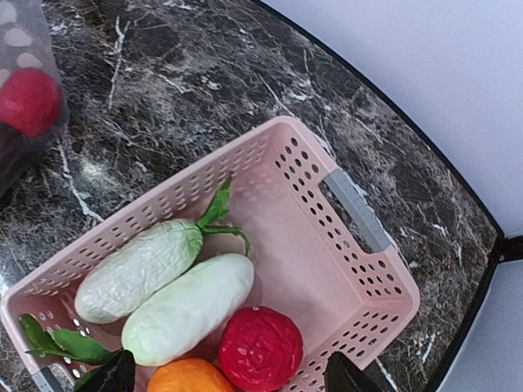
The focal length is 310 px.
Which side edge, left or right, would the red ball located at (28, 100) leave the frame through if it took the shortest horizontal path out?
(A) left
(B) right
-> A
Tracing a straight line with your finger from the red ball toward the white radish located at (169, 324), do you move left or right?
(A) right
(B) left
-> A
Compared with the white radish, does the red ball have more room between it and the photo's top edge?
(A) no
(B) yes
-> A
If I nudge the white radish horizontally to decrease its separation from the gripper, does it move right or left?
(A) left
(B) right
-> B
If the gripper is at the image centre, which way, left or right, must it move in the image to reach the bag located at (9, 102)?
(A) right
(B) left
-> B
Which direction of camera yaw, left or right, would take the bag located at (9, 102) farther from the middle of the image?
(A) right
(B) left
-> A
